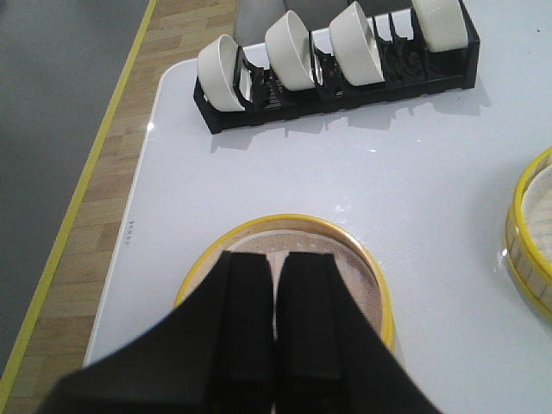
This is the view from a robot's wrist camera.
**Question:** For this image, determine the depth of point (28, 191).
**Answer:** Approx. 5.5 feet.

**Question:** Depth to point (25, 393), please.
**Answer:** Approx. 4.5 feet.

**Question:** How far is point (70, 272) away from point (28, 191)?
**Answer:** Approx. 1.2 feet.

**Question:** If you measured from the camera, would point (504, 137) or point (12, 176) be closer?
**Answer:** Point (504, 137).

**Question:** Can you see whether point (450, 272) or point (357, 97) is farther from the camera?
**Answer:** Point (357, 97).

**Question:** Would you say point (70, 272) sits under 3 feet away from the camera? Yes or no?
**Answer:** No.

